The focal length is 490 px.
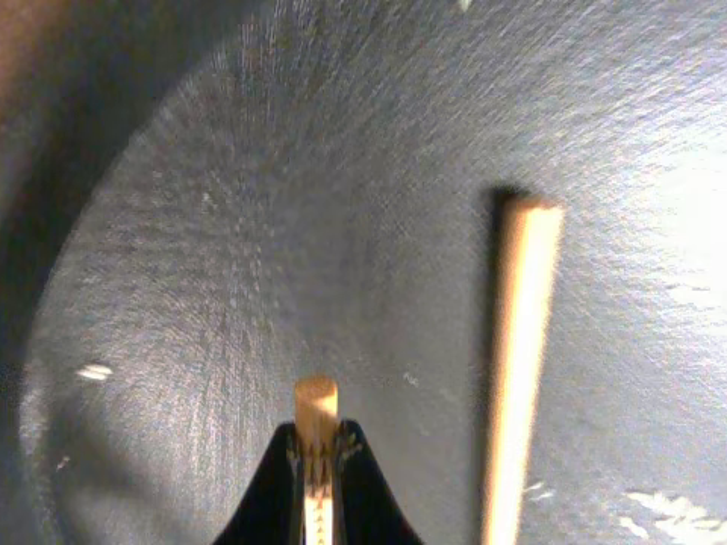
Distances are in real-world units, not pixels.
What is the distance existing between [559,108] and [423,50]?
0.03m

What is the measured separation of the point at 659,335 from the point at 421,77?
0.08 m

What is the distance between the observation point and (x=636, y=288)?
10.4 cm

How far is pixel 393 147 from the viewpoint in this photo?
0.08 meters

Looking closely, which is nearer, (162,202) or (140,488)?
(162,202)

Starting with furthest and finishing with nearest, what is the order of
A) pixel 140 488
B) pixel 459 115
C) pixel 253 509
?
pixel 140 488 → pixel 459 115 → pixel 253 509

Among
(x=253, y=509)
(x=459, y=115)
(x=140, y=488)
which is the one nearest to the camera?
(x=253, y=509)

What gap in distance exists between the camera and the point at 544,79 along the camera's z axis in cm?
8.1

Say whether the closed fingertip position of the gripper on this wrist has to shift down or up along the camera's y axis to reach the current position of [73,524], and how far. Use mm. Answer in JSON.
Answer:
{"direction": "down", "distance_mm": 34}

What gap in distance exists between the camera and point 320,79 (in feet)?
0.25

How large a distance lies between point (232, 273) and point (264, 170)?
0.02 metres

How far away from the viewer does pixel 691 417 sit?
12.4 centimetres

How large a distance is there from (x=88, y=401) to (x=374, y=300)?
68 mm

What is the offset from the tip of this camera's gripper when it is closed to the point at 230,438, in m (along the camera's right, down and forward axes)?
(-0.023, 0.005, 0.019)

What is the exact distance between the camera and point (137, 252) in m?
0.09

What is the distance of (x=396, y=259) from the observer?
0.312 ft

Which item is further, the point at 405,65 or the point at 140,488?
the point at 140,488

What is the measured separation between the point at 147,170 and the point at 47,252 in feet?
0.09

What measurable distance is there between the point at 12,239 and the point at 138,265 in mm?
22

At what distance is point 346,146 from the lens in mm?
83

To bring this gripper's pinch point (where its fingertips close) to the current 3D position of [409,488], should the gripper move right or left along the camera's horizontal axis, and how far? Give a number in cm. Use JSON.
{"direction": "right", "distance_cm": 2.1}

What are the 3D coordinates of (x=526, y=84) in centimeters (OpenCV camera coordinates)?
(2.6, -3.0, 8.1)

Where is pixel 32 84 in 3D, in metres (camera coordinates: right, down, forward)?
(-0.053, -0.030, 0.074)

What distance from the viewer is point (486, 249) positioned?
9.6 centimetres

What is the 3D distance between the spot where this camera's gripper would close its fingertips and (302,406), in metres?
0.01

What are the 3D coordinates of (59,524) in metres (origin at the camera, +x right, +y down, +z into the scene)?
(-0.081, 0.068, 0.124)
